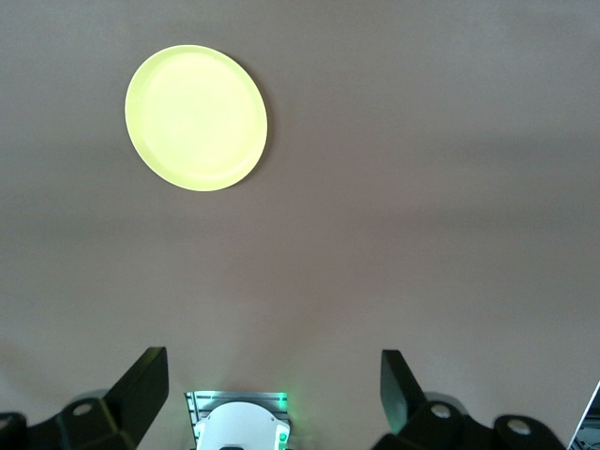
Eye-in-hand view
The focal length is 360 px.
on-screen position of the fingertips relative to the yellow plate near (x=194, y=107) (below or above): below
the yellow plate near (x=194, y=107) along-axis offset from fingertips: 337 millimeters
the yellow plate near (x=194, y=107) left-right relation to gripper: left
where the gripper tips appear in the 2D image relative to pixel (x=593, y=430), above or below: above
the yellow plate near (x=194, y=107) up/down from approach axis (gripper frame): up by 179 millimeters
